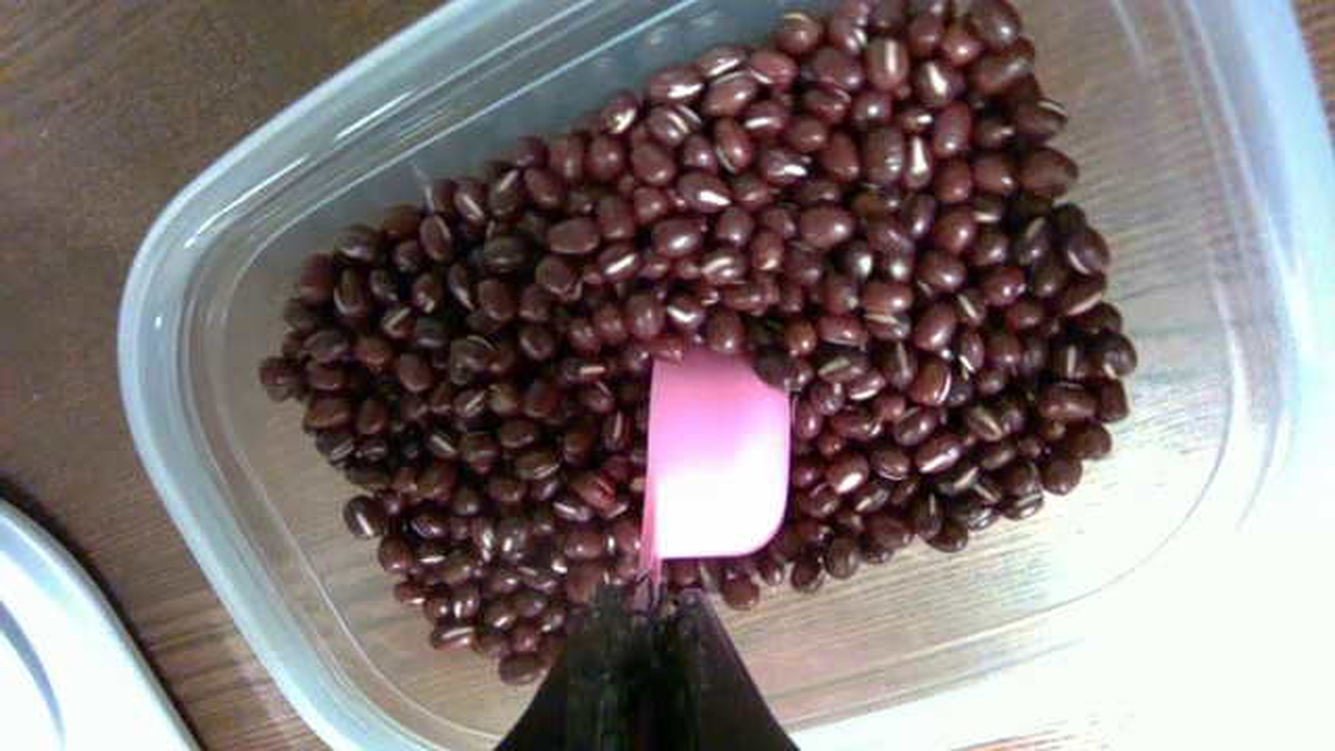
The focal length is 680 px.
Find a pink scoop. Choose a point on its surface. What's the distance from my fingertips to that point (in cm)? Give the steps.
Where the fingertips would meet: pixel (660, 623), depth ≈ 9.5 cm
Pink scoop: pixel (716, 478), depth ≈ 10.7 cm
Ahead = object depth - fingertip depth = 10.7 - 9.5 = 1.2 cm
Right of the fingertips ≈ 0.9 cm
Down from the fingertips ≈ -1.8 cm
Straight-line distance = √(ahead² + right² + down²) = √(1.2² + 0.9² + (-1.8)²) = 2.3 cm
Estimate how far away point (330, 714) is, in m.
0.115
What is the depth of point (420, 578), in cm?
13.1
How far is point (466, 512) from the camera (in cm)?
12.2
